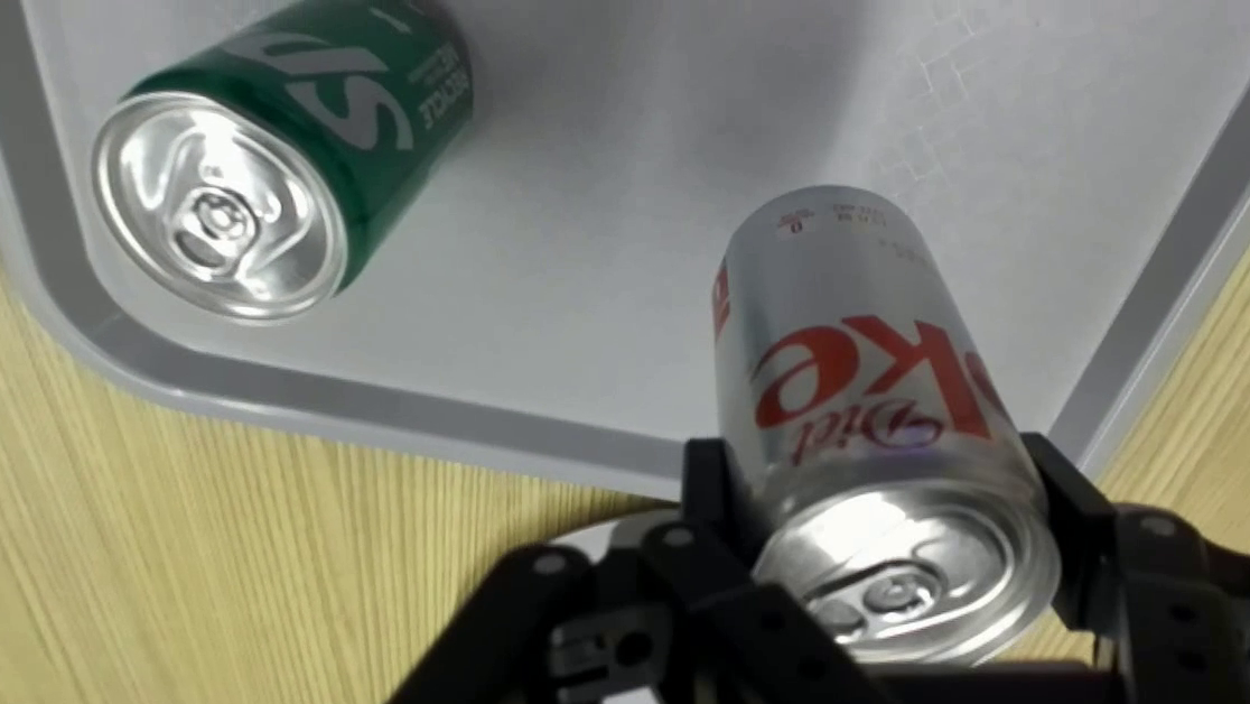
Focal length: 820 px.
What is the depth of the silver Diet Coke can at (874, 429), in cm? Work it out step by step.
Physical span ≈ 5.0 cm
Endpoints: (729, 465), (1001, 399)
Span in the image = √((1001 − 729)² + (465 − 399)²) = 280 px
Depth = focal length × physical span ÷ span in the image = 820 × 5.0 ÷ 280 = 14.6 cm
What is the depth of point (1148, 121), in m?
0.261
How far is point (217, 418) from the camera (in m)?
0.326
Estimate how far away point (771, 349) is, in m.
0.158
